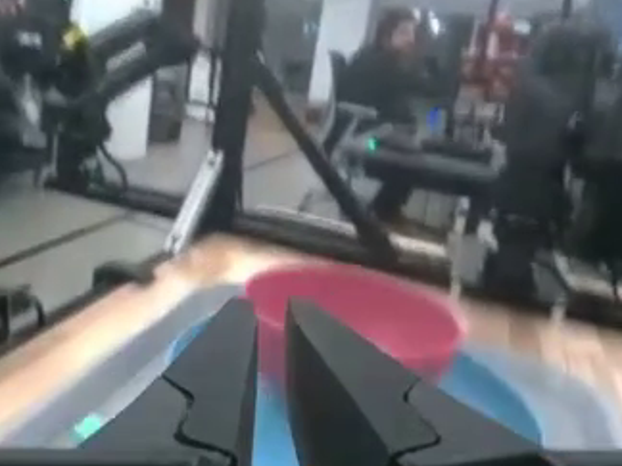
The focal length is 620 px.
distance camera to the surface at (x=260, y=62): 78.1 centimeters
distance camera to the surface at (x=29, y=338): 47.1 centimeters
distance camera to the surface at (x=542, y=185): 71.9 centimeters
